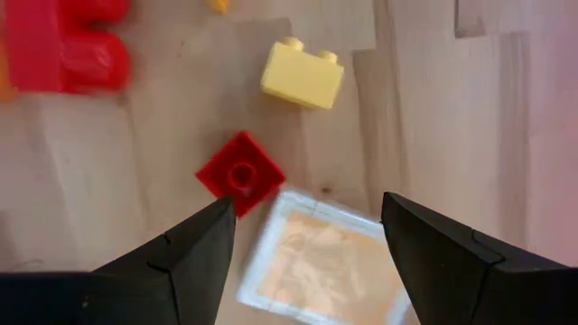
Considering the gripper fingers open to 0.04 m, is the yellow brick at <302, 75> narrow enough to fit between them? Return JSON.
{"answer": true}
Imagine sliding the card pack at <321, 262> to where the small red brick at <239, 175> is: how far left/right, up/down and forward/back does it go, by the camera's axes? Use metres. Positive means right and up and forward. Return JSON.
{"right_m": -0.041, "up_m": 0.046, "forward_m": -0.011}
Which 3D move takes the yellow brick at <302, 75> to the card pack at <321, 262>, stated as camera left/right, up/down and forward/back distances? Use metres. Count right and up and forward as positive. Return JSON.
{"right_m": 0.011, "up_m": -0.090, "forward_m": 0.028}
